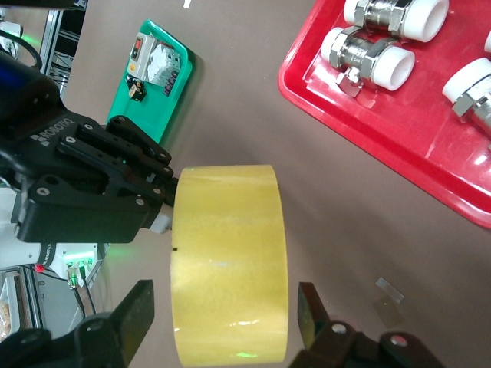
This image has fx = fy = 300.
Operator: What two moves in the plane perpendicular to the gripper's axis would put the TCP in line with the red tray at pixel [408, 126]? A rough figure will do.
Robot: 19 cm right and 10 cm up
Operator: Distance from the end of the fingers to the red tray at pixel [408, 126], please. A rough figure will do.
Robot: 28 cm
